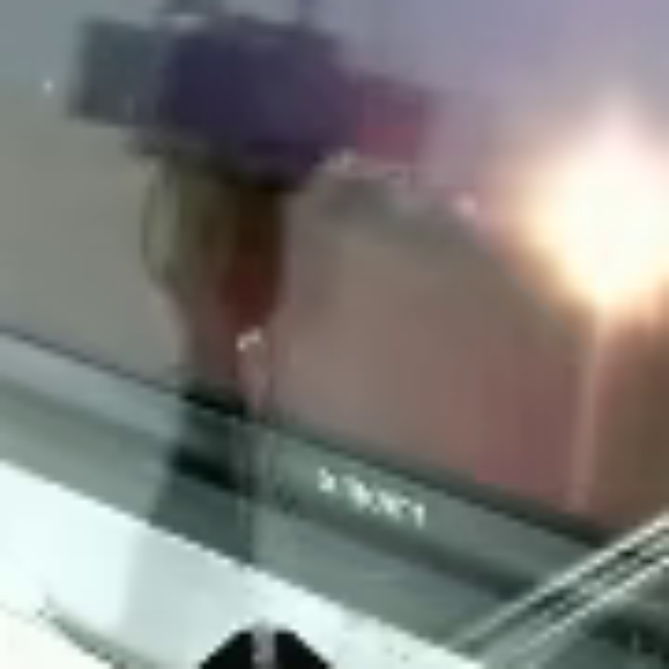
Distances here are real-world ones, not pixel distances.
Between the point at x=159, y=568 and the point at x=152, y=338, the distance is 57 mm.
The distance separating the point at x=226, y=40 and the point at x=226, y=613 is roughly 134 mm.
From the lens, the point at x=226, y=613 is about 405 mm away.
The camera is separated from the point at x=226, y=40 by 379 mm.
In the comparison between the point at x=159, y=568 and the point at x=449, y=40, the closer to the camera is the point at x=449, y=40.
The real-world distance between the point at x=412, y=568 and the point at x=449, y=40 is approximately 115 mm.
